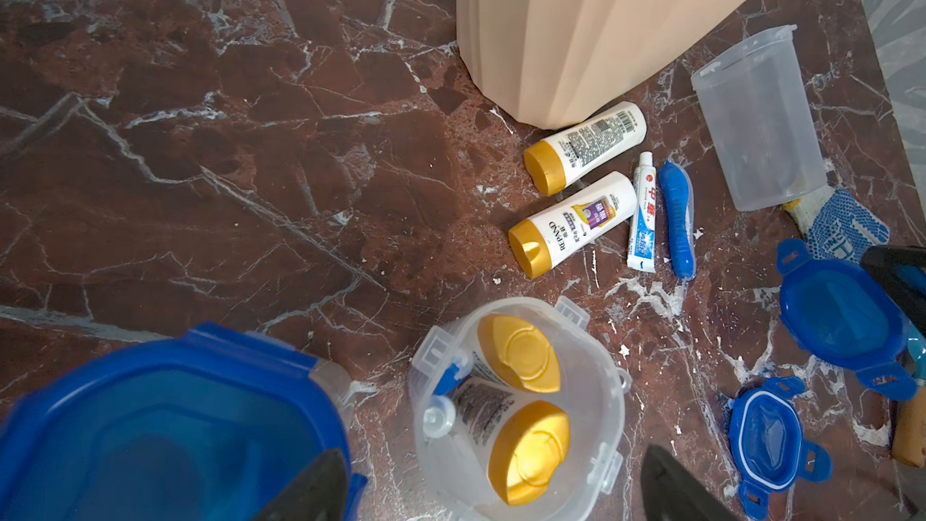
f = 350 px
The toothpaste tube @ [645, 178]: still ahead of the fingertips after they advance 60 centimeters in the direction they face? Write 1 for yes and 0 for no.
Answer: 0
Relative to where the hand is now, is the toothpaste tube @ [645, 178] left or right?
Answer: Right
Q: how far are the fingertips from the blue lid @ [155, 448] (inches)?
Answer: Approximately 3.5 inches
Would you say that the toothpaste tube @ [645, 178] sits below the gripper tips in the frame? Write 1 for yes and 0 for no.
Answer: 0
